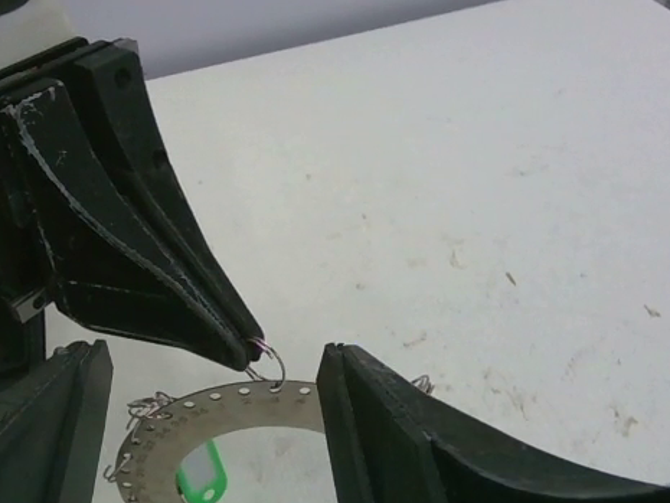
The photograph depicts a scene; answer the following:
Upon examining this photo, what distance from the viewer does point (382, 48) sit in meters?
0.73

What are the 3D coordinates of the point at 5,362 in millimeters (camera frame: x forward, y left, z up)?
(412, 235, -79)

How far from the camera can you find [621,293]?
18.92 inches

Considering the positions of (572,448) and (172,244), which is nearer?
(172,244)

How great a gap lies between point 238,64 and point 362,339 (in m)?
0.40

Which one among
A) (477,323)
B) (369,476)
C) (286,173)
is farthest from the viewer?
(286,173)

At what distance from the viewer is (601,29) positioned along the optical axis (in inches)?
29.31

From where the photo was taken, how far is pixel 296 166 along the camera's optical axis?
1.902 ft

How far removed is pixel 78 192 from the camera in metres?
0.20

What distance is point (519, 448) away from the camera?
3.60 inches

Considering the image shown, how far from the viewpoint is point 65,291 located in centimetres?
23.1

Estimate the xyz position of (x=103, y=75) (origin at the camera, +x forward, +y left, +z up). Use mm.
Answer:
(207, 80, 61)

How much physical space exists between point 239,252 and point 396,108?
9.44 inches

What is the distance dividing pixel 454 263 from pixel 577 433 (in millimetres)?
151

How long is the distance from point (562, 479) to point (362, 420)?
0.05 m

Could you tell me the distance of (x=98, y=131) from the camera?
214 millimetres

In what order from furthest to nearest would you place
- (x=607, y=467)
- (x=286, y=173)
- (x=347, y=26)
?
(x=347, y=26)
(x=286, y=173)
(x=607, y=467)

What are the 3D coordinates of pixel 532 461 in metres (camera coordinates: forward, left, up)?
(0.083, -0.025, -0.027)

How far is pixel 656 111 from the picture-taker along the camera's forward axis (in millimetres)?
637

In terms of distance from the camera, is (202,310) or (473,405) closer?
(202,310)

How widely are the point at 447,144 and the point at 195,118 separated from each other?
0.817ft

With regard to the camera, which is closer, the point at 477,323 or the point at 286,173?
the point at 477,323

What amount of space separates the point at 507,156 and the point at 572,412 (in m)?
0.26
